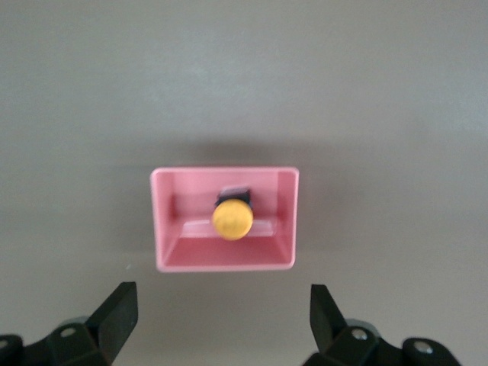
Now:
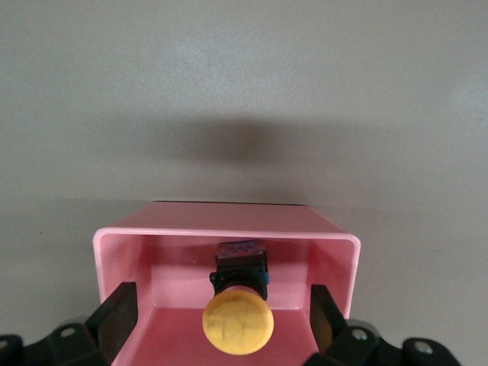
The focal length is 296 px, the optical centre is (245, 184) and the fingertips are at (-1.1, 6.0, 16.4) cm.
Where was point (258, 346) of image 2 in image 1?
[244, 232]
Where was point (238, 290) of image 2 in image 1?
[232, 200]
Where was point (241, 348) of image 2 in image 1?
[235, 233]
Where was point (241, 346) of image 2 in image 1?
[234, 232]
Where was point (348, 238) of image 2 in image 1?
[292, 169]
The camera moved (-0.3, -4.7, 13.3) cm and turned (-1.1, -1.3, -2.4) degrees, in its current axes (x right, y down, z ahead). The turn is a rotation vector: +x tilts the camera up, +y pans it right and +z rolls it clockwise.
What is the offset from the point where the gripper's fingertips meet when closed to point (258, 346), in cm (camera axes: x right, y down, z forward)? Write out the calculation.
Match in image 1: (244, 232)
Lens distortion: small
With the camera's turn undone = (244, 232) rotated by (1.1, 1.3, 2.4) degrees = (249, 226)
Disparity in y = 226 − 346 = -120 px
Pixels from centre = 226 − 184 = 42 px
Depth = (focal length × move down − pixels from centre × move ahead) ÷ disparity = (296 × (-4.7) − 42 × 13.3) ÷ (-120) = (-1391.2 − 558.6) ÷ (-120) = -1949.8 ÷ (-120) = 16.2 cm
Right of the camera = (x − centre x) × depth ÷ focal length = (258 − 245) × 16.2 ÷ 296 = 0.7 cm
Down from the camera = (y − centre y) × depth ÷ focal length = (346 − 184) × 16.2 ÷ 296 = 8.9 cm
Offset = (right, down, depth) − fingertips = (0.7, 8.9, 16.2) − (-1.1, 6.0, 16.4) = (1.8, 2.9, -0.2) cm
Would closing now pinch that exact spot? no
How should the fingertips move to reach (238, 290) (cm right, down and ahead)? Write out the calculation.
Match in image 1: (232, 200)
Lens distortion: small
With the camera's turn undone = (232, 200) rotated by (1.1, 1.3, 2.4) degrees = (238, 194)
Disparity in y = 194 − 290 = -96 px
Pixels from centre = 194 − 184 = 10 px
Depth = (focal length × move down − pixels from centre × move ahead) ÷ disparity = (296 × (-4.7) − 10 × 13.3) ÷ (-96) = (-1391.2 − 133) ÷ (-96) = -1524.2 ÷ (-96) = 15.9 cm
Right of the camera = (x − centre x) × depth ÷ focal length = (238 − 245) × 15.9 ÷ 296 = -0.4 cm
Down from the camera = (y − centre y) × depth ÷ focal length = (290 − 184) × 15.9 ÷ 296 = 5.7 cm
Offset = (right, down, depth) − fingertips = (-0.4, 5.7, 15.9) − (-1.1, 6.0, 16.4) = (0.7, -0.3, -0.5) cm
Would closing now pinch that exact spot? yes
